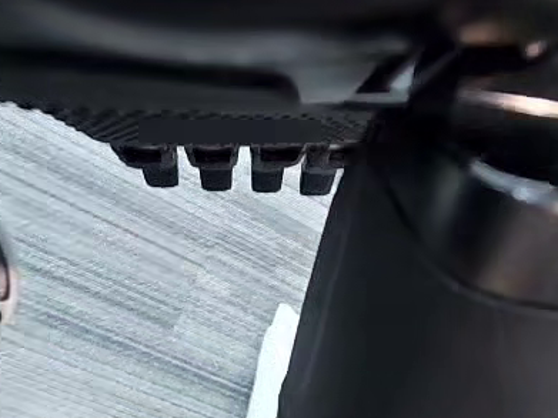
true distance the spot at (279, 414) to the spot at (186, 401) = 54 centimetres
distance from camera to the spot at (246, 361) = 61 centimetres
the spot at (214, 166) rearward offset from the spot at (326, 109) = 6 centimetres
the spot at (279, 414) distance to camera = 8 centimetres
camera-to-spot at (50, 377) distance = 50 centimetres
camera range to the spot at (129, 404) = 53 centimetres
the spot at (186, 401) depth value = 56 centimetres
